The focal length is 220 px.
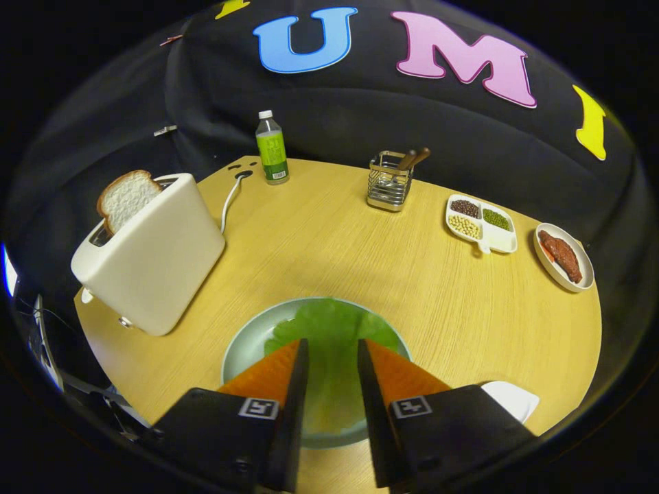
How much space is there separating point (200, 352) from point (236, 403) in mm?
229

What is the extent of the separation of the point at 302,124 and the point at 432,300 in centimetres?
62.3

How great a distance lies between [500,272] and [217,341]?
1.434ft

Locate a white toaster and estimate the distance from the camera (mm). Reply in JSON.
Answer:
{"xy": [154, 258], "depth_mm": 212}

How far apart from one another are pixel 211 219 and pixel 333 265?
0.21 meters

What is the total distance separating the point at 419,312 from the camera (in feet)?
0.85

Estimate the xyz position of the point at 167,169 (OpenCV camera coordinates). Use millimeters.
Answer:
(-693, -390, 724)

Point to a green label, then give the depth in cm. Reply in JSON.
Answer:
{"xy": [272, 147], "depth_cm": 45.7}

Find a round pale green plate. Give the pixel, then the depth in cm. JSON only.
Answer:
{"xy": [244, 347], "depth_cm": 20.8}

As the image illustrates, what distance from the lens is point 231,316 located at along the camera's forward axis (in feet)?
0.88

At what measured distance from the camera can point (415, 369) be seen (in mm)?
95

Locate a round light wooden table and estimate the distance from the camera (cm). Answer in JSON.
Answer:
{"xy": [370, 268], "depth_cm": 32.0}

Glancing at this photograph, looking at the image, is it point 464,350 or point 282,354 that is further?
point 464,350

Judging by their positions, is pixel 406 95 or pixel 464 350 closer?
pixel 464 350

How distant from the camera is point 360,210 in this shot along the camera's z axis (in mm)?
432

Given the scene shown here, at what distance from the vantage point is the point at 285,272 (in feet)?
1.06

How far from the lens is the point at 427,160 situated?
51.0 centimetres

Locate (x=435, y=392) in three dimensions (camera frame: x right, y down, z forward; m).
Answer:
(0.046, 0.073, 0.070)

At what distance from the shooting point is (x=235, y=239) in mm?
385

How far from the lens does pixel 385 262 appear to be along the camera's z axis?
32.8 cm

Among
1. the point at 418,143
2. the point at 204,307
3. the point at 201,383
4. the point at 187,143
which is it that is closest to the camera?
the point at 201,383
